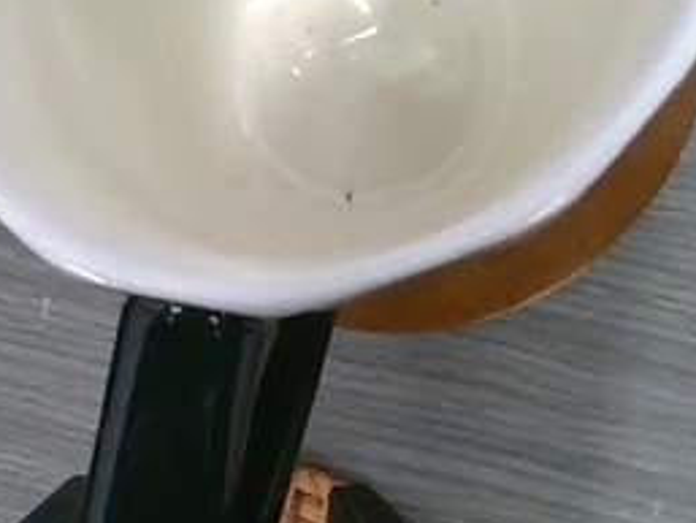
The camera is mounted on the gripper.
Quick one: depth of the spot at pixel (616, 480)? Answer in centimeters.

~20.5 centimeters

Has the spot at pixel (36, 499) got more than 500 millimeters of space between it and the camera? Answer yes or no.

No

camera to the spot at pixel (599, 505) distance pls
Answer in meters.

~0.205 meters

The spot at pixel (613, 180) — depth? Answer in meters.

~0.199 meters

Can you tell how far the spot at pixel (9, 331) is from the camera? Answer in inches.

~8.6 inches

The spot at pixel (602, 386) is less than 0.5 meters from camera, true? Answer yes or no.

Yes

